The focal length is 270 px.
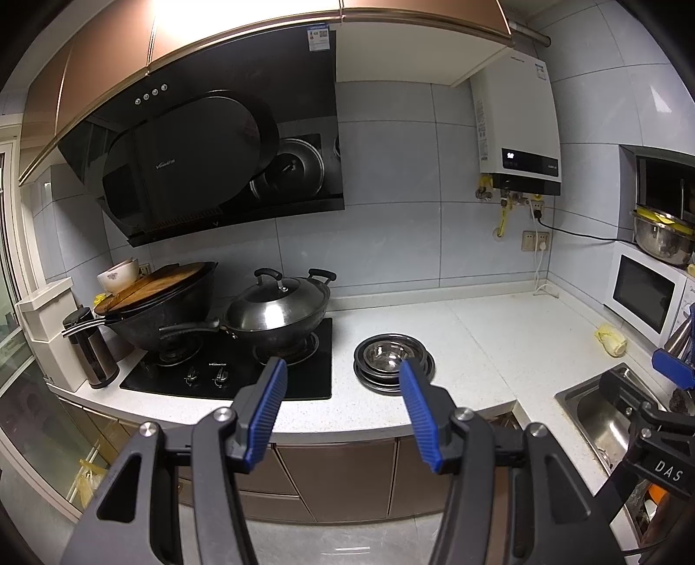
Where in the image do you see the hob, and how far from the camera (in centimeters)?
(226, 370), 75.7 centimeters

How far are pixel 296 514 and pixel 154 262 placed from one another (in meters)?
1.235

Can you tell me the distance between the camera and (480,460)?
0.200 feet

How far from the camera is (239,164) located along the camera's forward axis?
0.564 meters

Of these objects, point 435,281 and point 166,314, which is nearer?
point 166,314

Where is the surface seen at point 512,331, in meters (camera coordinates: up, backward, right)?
(-0.128, -0.754, 0.561)

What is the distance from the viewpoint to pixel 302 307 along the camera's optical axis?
2.326 ft

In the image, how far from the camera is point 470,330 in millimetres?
795

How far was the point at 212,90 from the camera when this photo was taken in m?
0.454

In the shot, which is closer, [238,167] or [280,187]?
[238,167]

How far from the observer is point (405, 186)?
2.895 feet

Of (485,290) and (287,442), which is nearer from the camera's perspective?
(287,442)

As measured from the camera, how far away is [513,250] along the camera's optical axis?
3.157 ft

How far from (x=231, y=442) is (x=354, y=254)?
0.929 metres

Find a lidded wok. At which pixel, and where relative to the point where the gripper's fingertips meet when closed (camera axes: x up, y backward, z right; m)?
[278,311], offset (-0.014, -0.561, -0.168)

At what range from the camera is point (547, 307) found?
2.794 ft

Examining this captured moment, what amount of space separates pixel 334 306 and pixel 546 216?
1.030 meters

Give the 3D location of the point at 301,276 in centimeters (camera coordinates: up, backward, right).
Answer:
(6.3, -102.1, -15.7)

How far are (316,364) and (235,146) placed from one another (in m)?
0.613
